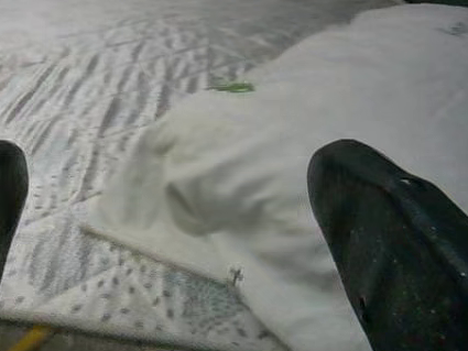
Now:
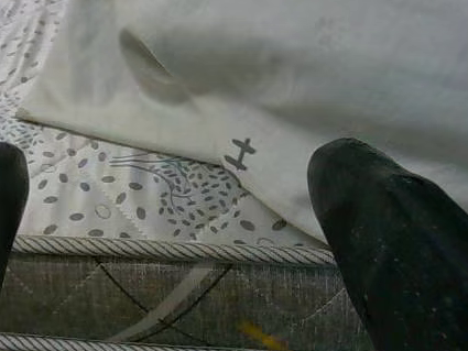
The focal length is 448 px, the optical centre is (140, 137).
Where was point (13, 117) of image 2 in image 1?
[77, 229]
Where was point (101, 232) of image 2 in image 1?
[142, 325]
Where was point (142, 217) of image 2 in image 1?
[170, 317]
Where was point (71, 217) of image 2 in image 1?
[120, 310]
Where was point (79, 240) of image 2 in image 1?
[125, 328]
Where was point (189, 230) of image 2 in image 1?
[202, 330]
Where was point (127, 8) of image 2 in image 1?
[175, 171]
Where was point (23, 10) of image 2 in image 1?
[80, 139]
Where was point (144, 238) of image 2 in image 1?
[171, 332]
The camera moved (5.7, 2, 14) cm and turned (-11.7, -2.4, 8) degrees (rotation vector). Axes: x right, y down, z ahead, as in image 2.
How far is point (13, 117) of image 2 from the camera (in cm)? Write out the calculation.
Match in image 1: (77, 229)
Lens distortion: small
With the camera's turn undone = (77, 229) rotated by (11.7, 2.4, -8) degrees = (104, 143)
Parallax in x = 104 − 13 = 91 px
Pixels from centre = 104 − 140 = -36 px
Depth = (focal length × move right − pixels from centre × move ahead) ÷ parallax = (448 × 5.7 − (-36) × 14) ÷ 91 = (2553.6 − (-504)) ÷ 91 = 3057.6 ÷ 91 = 33.6 cm
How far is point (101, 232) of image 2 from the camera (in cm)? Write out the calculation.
Match in image 1: (142, 325)
Lens distortion: small
With the camera's turn undone = (142, 325) rotated by (11.7, 2.4, -8) degrees = (179, 222)
Parallax in x = 179 − 101 = 78 px
Pixels from centre = 179 − 140 = 39 px
Depth = (focal length × move right − pixels from centre × move ahead) ÷ parallax = (448 × 5.7 − 39 × 14) ÷ 78 = (2553.6 − 546) ÷ 78 = 2007.6 ÷ 78 = 25.7 cm
